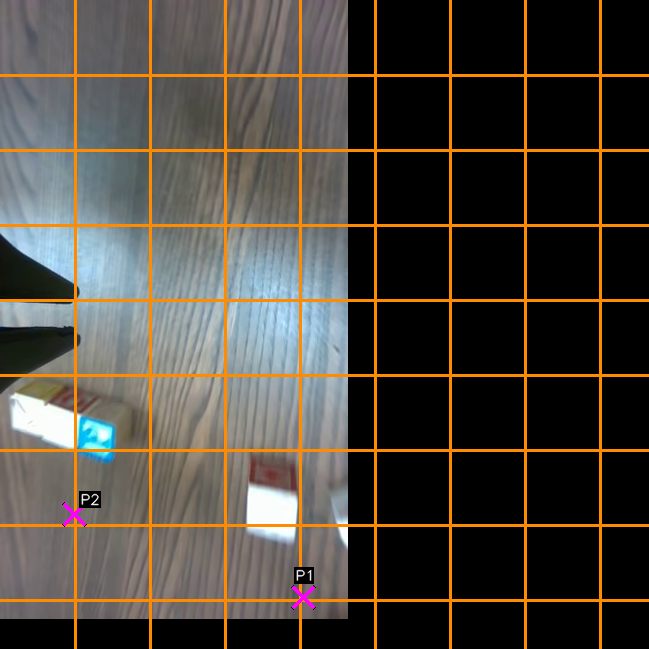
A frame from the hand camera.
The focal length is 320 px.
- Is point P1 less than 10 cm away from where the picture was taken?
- No.
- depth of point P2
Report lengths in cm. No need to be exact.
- 30 cm.
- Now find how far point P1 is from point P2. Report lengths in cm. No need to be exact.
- 20 cm.
